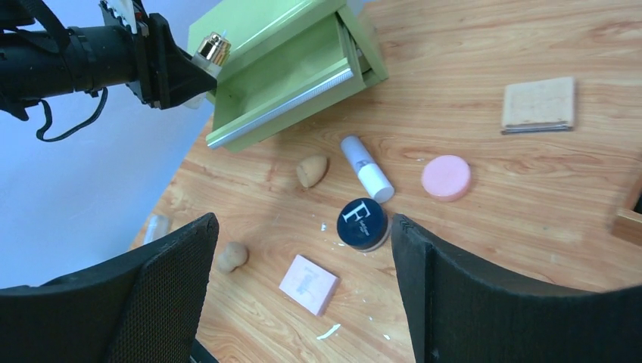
1. Gripper's leading side when heading for the white tube seen at (373, 179), camera view: right or left?
Right.
2. In a sideways sweep starting at the far right edge of the camera view, does the gripper line up with the white tube seen at (373, 179) before or after its current spot?
Before.
